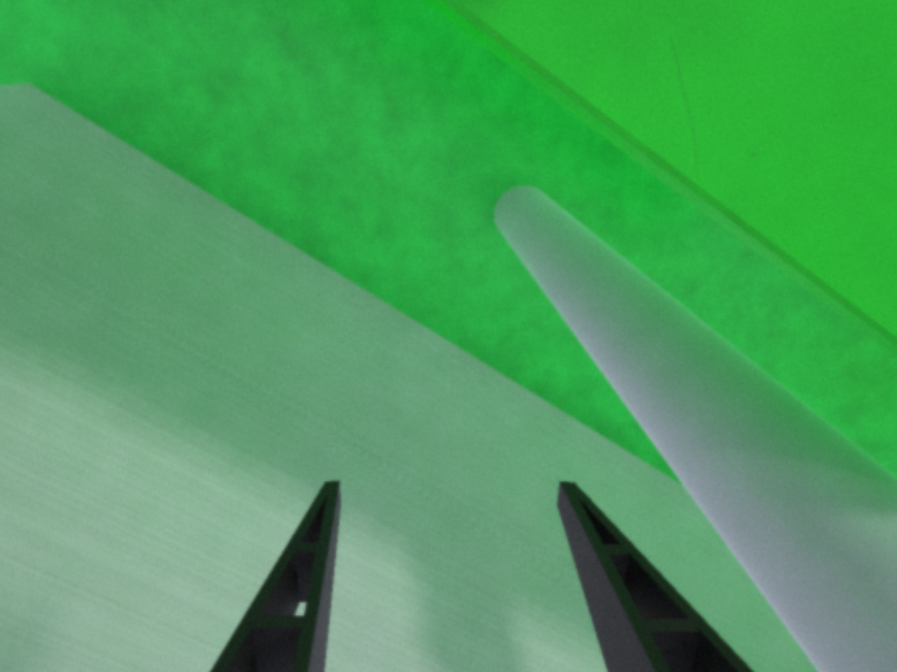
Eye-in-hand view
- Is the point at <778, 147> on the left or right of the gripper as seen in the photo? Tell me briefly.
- Looks like right.
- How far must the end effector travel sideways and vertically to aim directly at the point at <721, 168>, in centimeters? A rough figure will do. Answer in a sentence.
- Slide 8 centimeters right and 5 centimeters up.
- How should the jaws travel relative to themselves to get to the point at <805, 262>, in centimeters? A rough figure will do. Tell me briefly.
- Roughly 12 centimeters right, 2 centimeters up and 9 centimeters forward.
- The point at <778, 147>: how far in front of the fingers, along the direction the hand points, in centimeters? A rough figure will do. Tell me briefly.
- Close to 9 centimeters.
